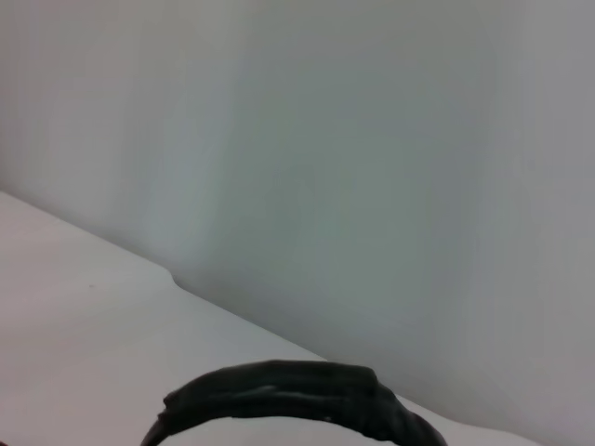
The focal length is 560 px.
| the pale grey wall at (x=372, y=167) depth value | 49 centimetres |
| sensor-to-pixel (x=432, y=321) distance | 47 centimetres |
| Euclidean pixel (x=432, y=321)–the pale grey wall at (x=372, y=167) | 14 centimetres |
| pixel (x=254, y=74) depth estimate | 57 centimetres |
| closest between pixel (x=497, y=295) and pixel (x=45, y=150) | Pixel (x=497, y=295) |
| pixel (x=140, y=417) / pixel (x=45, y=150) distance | 54 centimetres |
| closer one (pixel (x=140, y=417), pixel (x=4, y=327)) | Pixel (x=140, y=417) |
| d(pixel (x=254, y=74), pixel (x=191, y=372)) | 29 centimetres |
